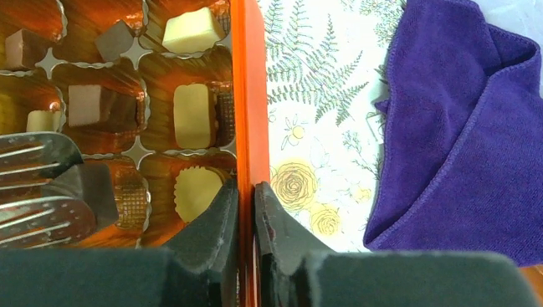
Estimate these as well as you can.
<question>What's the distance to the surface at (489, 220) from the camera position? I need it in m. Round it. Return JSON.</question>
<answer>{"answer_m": 0.27}</answer>
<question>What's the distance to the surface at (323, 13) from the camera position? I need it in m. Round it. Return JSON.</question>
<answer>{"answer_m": 0.31}</answer>
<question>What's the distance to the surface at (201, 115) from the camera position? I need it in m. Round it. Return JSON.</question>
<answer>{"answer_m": 0.17}</answer>
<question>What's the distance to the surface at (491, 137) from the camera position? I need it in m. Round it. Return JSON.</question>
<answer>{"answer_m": 0.28}</answer>
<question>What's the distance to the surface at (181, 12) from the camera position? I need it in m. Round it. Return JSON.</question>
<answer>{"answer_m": 0.18}</answer>
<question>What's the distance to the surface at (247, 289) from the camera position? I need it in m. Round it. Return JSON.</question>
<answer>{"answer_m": 0.11}</answer>
